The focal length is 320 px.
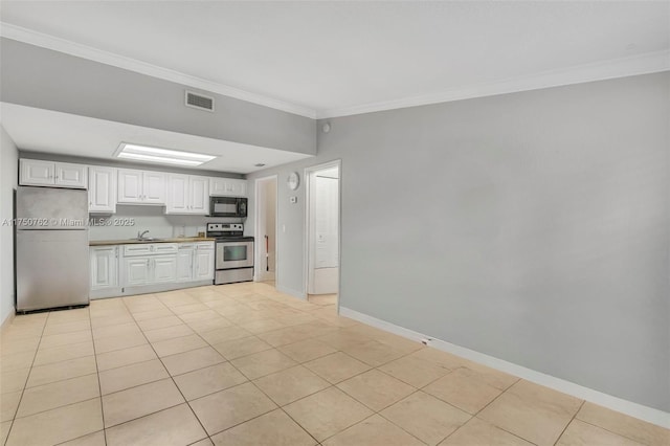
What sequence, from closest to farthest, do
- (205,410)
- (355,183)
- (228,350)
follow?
(205,410) < (228,350) < (355,183)

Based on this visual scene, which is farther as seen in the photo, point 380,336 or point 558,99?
point 380,336

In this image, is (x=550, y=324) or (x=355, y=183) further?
(x=355, y=183)

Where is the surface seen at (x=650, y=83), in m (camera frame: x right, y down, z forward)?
(2.23, -0.99, 2.24)

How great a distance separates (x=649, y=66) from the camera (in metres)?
2.24

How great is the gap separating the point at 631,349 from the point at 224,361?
325cm

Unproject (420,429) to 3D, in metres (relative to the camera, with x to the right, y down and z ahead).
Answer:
(0.55, 1.33, 2.04)

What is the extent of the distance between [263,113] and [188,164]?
2.24 metres

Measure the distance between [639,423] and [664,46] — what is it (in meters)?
2.59

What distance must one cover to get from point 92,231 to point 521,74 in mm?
6435

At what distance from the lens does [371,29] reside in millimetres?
2326

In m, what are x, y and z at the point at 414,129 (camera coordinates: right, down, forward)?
(0.88, -1.04, 3.52)

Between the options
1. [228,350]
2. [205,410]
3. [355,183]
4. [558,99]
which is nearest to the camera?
[205,410]

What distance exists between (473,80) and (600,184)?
1.38 meters

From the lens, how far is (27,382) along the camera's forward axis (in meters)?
2.54

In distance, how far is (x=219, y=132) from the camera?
369 cm

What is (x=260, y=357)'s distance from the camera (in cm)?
304

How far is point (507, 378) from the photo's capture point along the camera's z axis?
2727mm

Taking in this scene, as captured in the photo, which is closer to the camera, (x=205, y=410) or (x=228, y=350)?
(x=205, y=410)

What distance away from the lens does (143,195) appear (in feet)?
18.2

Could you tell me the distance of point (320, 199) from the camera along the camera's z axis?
5.23m

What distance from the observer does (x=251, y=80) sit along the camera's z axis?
3395 mm

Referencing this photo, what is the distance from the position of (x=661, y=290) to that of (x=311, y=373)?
266 cm
